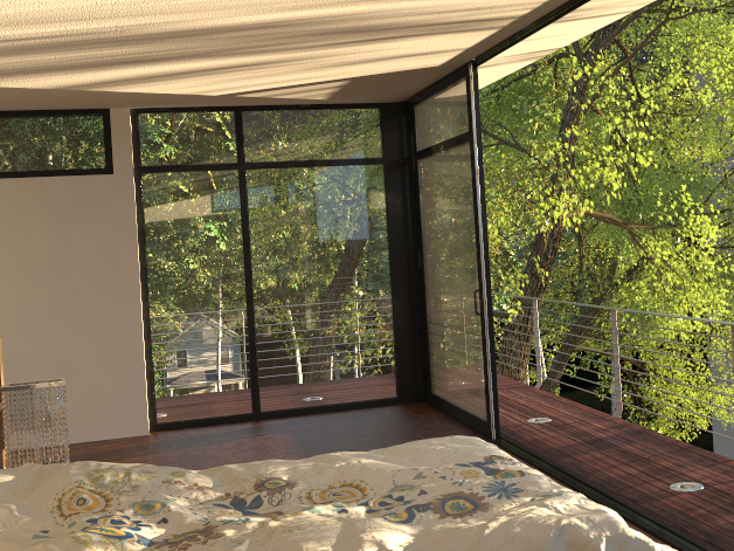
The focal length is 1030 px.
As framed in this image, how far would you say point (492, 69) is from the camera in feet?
24.8

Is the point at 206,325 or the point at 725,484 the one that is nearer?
the point at 725,484

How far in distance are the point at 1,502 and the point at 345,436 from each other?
4.28 m

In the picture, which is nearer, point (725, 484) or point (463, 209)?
point (725, 484)

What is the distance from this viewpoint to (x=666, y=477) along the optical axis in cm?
541

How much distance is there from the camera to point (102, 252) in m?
8.05

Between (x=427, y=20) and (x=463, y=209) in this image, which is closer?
(x=427, y=20)

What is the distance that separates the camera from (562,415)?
7431 millimetres

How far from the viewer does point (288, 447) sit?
719cm

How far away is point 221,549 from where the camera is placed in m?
2.70

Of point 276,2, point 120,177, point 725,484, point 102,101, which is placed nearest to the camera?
point 276,2

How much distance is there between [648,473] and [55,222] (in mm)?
4756

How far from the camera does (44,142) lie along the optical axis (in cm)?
803

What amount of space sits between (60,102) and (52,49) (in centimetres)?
270

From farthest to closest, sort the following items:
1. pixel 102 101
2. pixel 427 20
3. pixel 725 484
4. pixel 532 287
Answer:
pixel 532 287
pixel 102 101
pixel 725 484
pixel 427 20

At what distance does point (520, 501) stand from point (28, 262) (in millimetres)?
5772

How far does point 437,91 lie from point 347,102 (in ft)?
2.98

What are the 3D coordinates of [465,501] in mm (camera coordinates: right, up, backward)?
(294, -666, -3081)

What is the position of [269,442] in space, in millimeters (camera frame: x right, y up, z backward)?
(-667, -1159, -7411)

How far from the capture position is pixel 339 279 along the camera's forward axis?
8489mm

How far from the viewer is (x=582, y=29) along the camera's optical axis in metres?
6.31

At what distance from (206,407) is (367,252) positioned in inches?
68.9

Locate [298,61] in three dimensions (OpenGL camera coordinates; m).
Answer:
(-0.34, 1.08, -5.24)
